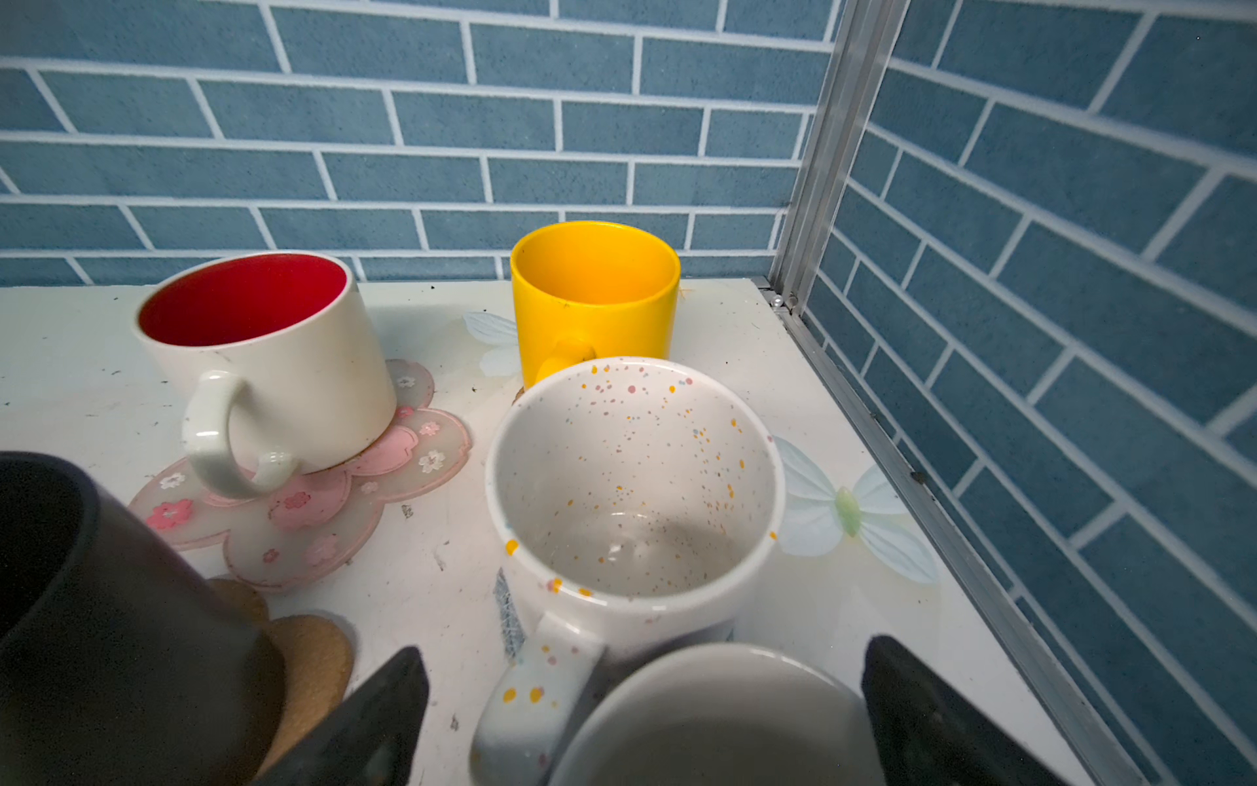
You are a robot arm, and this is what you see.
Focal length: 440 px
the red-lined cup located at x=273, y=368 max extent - 11.1 cm.
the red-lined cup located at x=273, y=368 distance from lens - 19.3 cm.
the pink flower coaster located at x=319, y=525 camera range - 21.9 cm.
